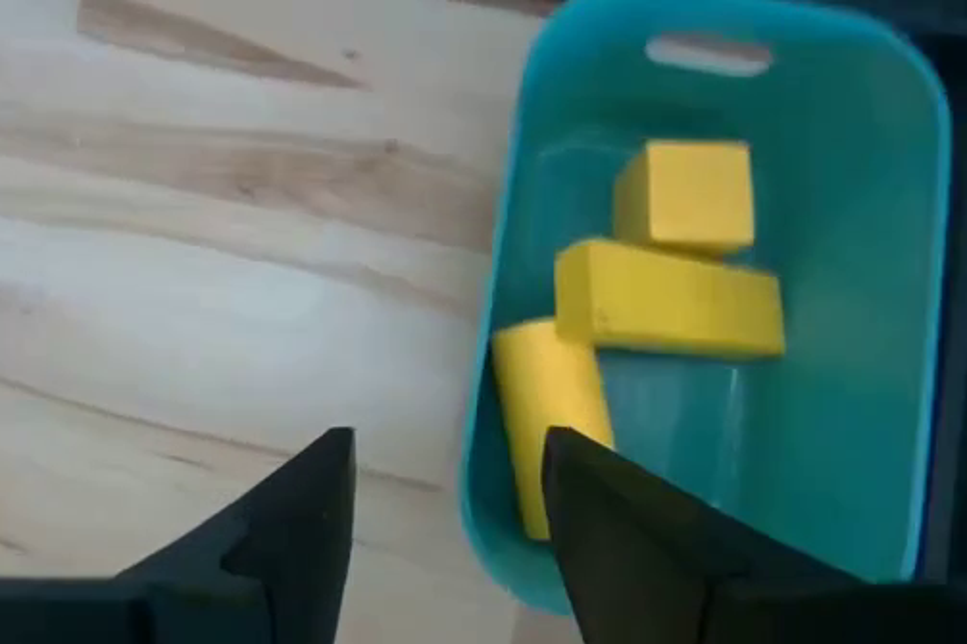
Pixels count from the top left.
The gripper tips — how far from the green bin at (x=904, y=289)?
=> 132 mm in a straight line.
